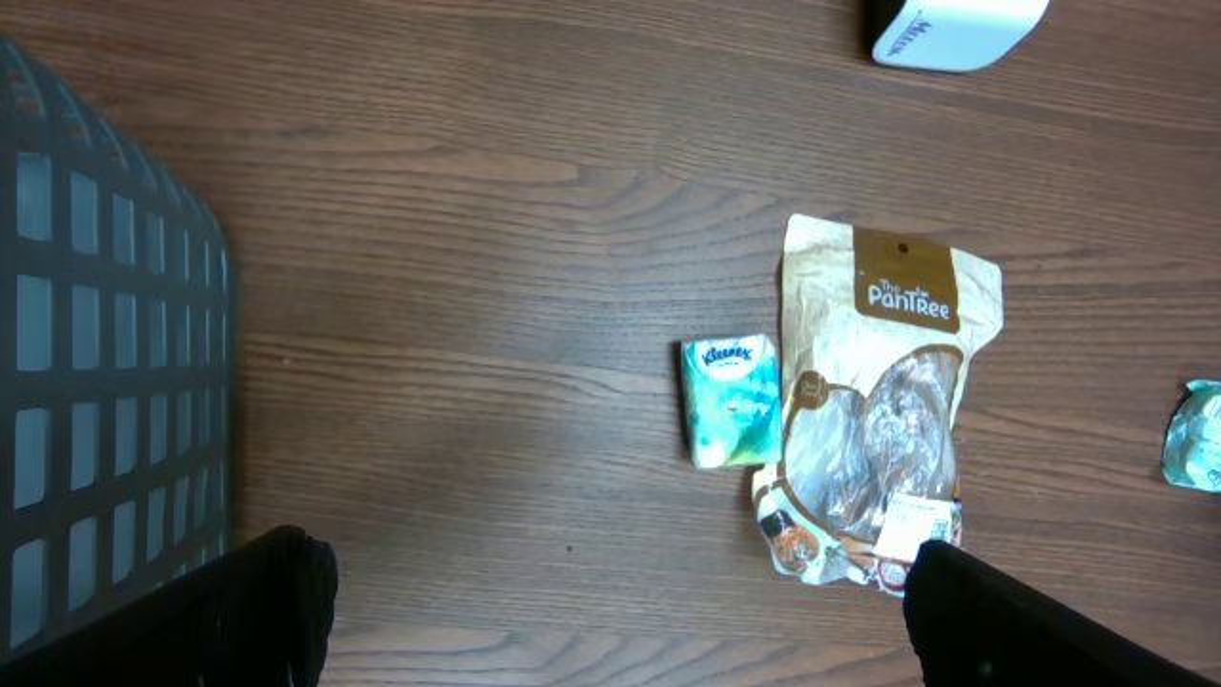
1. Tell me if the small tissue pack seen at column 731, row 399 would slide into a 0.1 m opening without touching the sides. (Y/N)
Y
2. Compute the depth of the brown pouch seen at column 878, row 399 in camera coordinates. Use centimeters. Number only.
37.6
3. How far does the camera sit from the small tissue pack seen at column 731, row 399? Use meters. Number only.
0.361
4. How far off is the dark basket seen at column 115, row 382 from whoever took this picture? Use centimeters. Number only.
21.3
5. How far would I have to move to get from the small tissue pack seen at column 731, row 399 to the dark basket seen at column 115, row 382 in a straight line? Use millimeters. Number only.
284
